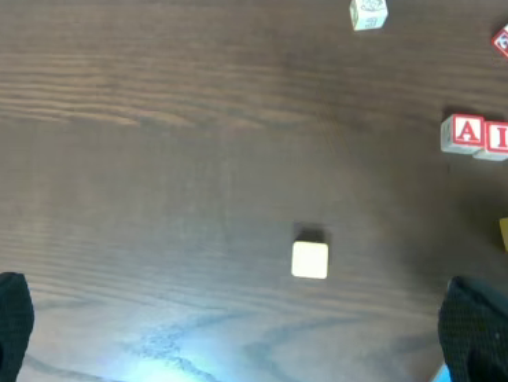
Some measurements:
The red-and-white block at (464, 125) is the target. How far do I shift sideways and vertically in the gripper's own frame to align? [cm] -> Right: 21.8 centimeters, down: 9.9 centimeters
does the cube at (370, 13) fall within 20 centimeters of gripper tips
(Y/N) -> N
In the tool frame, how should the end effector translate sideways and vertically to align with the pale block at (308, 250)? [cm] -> Right: 6.9 centimeters, down: 19.3 centimeters
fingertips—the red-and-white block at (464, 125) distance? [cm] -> 39.0 centimeters
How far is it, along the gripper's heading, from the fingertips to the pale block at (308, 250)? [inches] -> 9.6 inches
